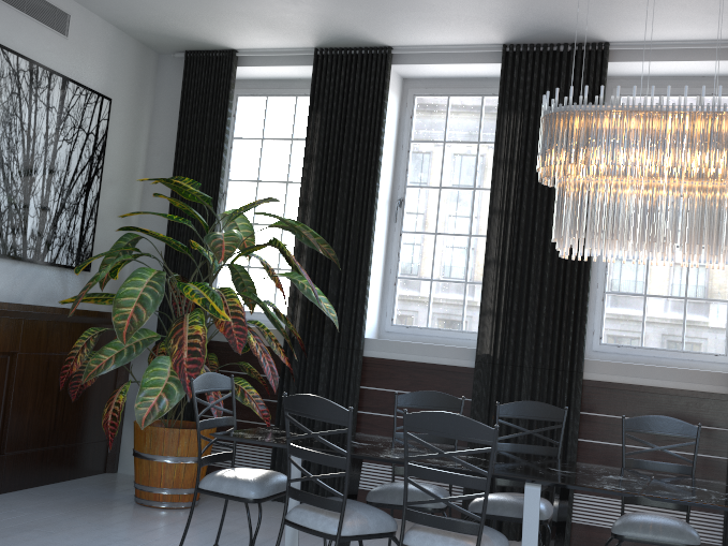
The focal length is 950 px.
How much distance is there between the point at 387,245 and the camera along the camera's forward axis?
713 cm

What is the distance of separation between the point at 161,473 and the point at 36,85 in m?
2.62

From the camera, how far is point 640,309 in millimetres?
6384

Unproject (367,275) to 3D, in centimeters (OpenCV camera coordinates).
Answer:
(2, 1, 671)

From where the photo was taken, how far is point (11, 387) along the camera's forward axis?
6245mm

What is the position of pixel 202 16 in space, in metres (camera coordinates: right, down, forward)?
(-1.12, -1.77, 6.61)

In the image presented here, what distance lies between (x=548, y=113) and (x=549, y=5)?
1.55 meters

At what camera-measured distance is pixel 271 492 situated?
4833 millimetres

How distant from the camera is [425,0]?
229 inches

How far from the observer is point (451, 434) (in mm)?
3788

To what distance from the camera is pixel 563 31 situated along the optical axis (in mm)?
6092

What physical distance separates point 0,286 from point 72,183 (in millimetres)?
944

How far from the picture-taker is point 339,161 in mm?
6877

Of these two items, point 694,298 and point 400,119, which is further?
point 400,119

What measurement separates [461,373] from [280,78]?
285 cm

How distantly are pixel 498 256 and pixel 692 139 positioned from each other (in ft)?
7.87

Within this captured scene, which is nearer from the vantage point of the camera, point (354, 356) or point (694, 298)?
point (694, 298)

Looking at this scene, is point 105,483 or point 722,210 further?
point 105,483

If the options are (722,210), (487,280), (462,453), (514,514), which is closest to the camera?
(462,453)

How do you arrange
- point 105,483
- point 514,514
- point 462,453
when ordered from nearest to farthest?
point 462,453
point 514,514
point 105,483

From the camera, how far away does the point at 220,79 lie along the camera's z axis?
24.1 feet

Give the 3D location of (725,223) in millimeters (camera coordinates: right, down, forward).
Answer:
(1663, -227, 4297)

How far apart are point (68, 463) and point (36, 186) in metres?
2.01
